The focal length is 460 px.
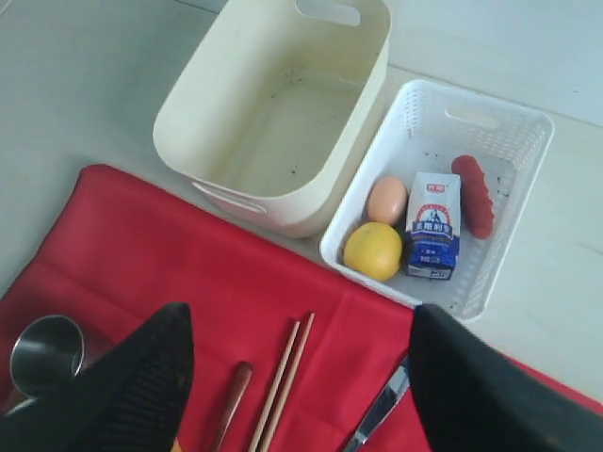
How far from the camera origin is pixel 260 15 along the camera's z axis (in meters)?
0.529

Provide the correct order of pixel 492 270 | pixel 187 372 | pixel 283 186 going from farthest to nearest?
1. pixel 283 186
2. pixel 492 270
3. pixel 187 372

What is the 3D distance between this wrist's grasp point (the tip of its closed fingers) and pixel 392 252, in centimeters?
33.7

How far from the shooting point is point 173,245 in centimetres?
54.0

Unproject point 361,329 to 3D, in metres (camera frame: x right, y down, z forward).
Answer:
(0.062, 0.122, 0.467)

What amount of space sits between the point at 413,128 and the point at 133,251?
0.356 metres

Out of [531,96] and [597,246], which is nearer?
[597,246]

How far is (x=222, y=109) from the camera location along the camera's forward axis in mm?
535

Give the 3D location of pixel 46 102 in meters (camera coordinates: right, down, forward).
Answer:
(-0.366, -0.152, 0.678)

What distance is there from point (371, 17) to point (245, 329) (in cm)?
34.7

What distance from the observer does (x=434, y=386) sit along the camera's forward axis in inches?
3.99

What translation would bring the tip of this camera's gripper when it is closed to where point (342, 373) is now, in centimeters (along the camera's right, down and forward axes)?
(4.0, 13.0, 33.8)

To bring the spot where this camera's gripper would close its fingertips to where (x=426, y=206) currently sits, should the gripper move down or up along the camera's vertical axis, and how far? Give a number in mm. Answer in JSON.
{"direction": "up", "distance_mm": 34}

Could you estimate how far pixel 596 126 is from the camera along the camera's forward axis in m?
0.513

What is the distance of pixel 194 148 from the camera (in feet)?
1.667

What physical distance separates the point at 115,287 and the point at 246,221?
6.63 inches

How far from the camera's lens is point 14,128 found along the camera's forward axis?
0.672 metres

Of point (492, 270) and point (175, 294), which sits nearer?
point (492, 270)

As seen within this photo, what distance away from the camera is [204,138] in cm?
52.2

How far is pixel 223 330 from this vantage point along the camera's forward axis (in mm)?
496

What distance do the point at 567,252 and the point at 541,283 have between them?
0.043 metres

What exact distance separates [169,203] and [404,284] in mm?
288

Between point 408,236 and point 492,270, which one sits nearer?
point 492,270

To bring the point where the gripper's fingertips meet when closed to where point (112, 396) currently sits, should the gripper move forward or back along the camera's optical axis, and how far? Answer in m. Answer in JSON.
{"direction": "back", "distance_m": 0.046}

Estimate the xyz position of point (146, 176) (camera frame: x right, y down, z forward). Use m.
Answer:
(-0.196, -0.039, 0.596)

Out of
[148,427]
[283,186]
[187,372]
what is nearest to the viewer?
[148,427]

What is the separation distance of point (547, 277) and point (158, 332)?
45.9cm
